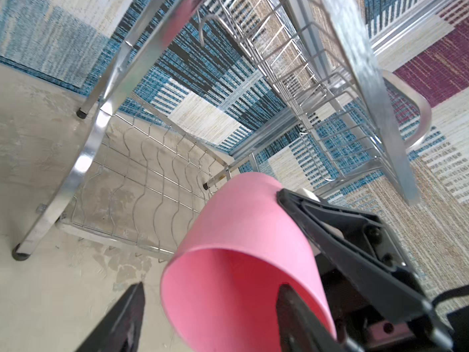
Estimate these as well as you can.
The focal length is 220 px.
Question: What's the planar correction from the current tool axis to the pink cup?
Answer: 0.023m to the right, 0.018m up

